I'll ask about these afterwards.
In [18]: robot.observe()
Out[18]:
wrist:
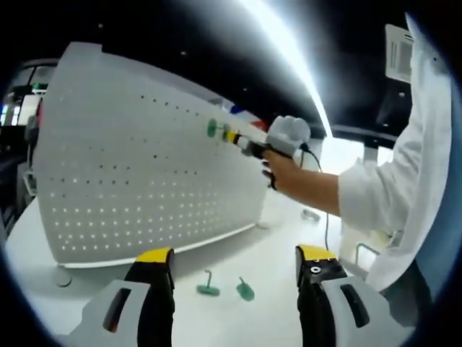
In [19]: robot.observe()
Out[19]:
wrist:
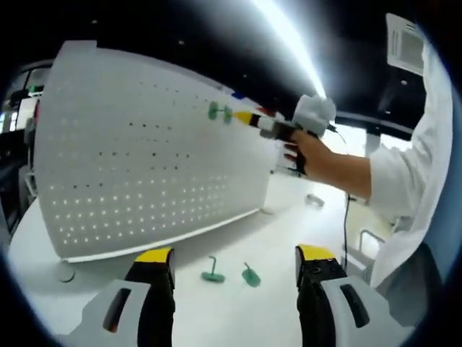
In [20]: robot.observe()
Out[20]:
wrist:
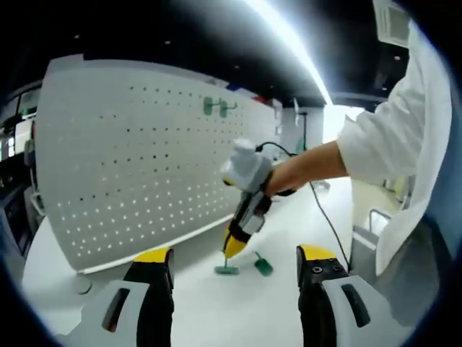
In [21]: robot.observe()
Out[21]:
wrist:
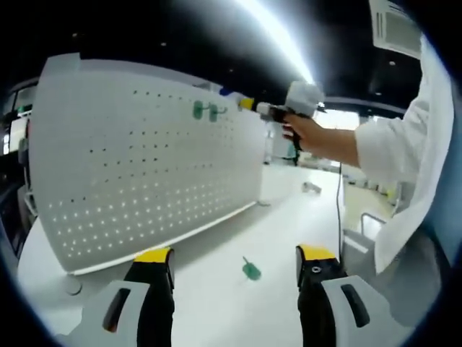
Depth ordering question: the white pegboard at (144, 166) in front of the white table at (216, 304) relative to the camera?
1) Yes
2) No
2)
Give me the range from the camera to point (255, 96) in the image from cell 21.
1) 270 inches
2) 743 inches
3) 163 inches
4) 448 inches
3)
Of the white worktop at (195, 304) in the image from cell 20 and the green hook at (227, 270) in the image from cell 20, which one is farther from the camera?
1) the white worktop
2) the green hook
2)
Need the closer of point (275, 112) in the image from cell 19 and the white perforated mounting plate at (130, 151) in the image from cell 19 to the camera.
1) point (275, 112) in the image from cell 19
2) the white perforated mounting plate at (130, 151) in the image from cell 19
2)
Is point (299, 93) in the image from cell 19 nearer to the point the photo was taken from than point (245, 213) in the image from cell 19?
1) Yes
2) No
2)
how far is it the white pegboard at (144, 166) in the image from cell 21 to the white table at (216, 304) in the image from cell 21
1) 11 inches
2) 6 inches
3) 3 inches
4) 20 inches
1)
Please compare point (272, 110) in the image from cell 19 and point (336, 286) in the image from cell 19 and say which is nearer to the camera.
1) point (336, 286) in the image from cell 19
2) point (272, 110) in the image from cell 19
1)
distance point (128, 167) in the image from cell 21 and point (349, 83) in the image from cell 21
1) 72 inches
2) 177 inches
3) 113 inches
2)
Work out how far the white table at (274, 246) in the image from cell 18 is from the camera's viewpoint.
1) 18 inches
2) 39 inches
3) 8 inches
1)
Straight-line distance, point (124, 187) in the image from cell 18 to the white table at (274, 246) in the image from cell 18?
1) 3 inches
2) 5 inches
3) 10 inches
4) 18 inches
4)
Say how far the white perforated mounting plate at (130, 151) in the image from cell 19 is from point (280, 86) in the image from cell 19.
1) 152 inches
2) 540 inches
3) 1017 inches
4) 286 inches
1)
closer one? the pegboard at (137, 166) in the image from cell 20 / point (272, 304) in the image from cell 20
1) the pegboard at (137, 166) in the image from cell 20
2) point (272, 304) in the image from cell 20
2)
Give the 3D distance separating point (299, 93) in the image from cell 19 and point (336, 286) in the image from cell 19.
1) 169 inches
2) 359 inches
1)
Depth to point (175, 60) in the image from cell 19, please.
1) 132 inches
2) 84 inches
2)
